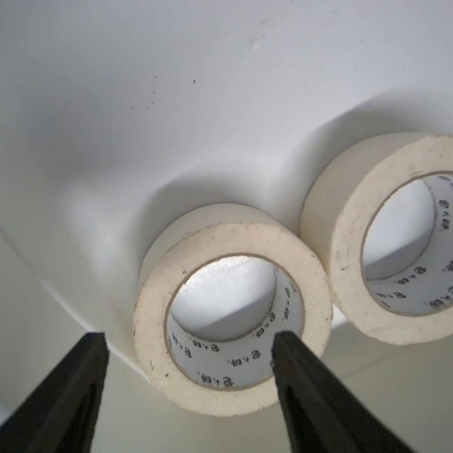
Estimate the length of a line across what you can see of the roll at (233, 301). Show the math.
Physical size: about 11.2 cm
Opposite edges: (154, 385), (295, 236)
Apparent size = sqrt((295 - 154)^2 + (385 - 236)^2) = 205 px
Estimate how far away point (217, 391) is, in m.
0.160
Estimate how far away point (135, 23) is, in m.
0.151
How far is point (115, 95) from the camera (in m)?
0.158
